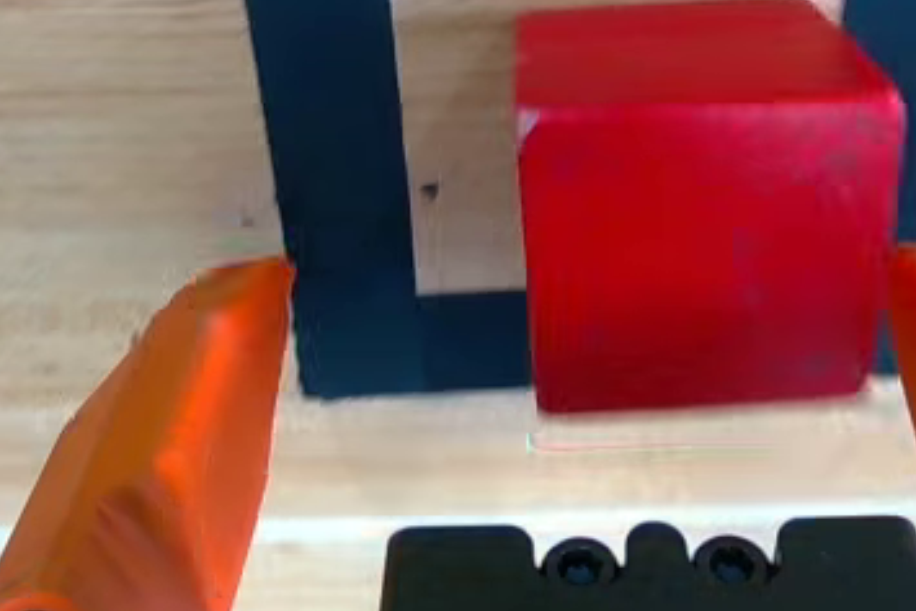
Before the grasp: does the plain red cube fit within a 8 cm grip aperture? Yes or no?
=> Yes
